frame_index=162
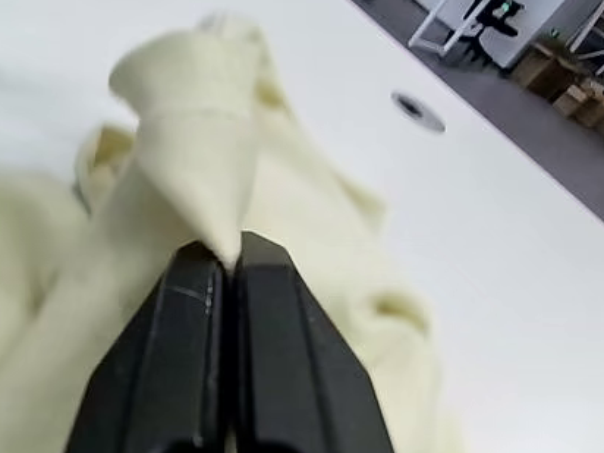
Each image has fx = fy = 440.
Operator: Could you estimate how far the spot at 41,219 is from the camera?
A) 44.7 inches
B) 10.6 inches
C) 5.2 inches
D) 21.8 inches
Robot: C
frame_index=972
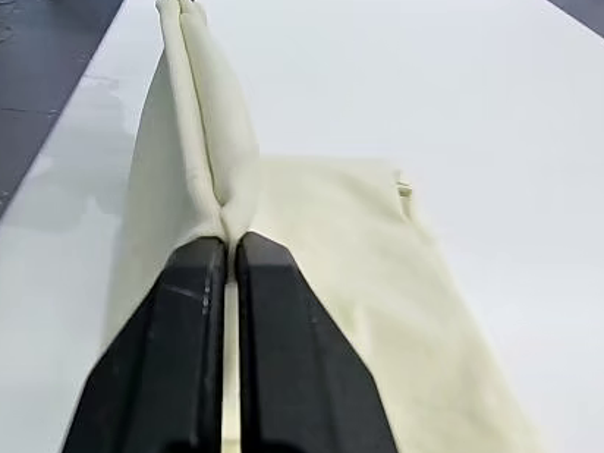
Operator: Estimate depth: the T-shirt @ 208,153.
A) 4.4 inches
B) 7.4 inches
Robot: A
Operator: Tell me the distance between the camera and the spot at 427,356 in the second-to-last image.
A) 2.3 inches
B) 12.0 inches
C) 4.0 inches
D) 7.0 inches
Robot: D
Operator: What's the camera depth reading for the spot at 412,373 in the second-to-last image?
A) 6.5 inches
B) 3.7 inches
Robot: A
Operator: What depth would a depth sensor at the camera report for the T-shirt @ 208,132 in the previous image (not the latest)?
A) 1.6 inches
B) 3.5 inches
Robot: B
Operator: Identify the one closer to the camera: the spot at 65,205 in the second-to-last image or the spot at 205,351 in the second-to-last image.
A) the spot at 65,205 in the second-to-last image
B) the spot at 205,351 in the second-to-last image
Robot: B
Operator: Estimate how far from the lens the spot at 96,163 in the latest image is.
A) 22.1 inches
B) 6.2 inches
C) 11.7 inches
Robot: C
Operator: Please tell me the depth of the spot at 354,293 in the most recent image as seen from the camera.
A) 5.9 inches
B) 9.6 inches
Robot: B
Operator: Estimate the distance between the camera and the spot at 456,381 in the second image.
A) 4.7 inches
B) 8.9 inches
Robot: B
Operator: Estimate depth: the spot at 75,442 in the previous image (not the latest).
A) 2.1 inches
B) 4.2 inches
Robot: A
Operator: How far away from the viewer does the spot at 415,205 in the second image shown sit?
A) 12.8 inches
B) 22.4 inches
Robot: A
